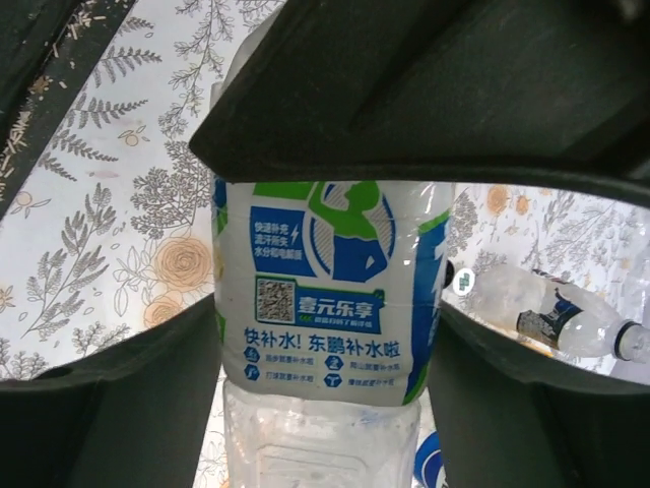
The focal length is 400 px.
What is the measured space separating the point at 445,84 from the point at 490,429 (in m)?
0.067

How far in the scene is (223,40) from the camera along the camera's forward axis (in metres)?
0.273

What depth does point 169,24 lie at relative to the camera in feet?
0.846

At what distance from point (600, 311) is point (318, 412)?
295 mm

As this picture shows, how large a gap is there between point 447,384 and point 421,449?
0.871 feet

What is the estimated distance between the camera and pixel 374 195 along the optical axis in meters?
0.091

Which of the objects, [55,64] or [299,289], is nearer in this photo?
[299,289]

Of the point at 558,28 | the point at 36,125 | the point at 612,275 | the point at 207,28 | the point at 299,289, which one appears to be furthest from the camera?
the point at 612,275

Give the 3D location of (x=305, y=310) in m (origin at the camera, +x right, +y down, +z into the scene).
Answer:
(-0.005, 0.015, 0.098)

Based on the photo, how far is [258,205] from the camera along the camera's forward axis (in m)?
0.092

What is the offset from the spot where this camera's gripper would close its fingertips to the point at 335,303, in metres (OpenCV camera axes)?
(0.004, -0.006, -0.052)

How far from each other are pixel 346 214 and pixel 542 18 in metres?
0.051

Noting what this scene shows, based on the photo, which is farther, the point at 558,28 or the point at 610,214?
the point at 610,214

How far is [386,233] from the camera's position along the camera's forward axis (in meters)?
0.093

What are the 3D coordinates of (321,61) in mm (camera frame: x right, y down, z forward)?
(-1, -34, 73)

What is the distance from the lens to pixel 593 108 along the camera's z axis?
0.222 ft

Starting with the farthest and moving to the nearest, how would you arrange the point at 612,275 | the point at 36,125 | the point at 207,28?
the point at 612,275 > the point at 207,28 > the point at 36,125

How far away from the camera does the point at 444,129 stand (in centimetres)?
7.3

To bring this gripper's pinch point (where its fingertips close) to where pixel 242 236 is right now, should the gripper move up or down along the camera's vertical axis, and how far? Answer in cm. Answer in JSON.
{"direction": "up", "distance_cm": 2.2}

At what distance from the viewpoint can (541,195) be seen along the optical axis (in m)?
0.434

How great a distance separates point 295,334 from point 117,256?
0.218 metres

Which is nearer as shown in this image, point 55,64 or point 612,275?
point 55,64

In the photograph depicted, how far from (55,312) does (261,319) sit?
0.231 metres

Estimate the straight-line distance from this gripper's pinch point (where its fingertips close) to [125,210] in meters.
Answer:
0.184

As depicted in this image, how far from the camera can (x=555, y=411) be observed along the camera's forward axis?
57 mm

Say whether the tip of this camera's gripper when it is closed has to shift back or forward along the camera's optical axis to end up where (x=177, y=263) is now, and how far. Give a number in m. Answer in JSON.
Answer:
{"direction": "forward", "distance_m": 0.139}

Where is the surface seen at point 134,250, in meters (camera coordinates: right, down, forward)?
(-0.132, 0.001, 0.274)
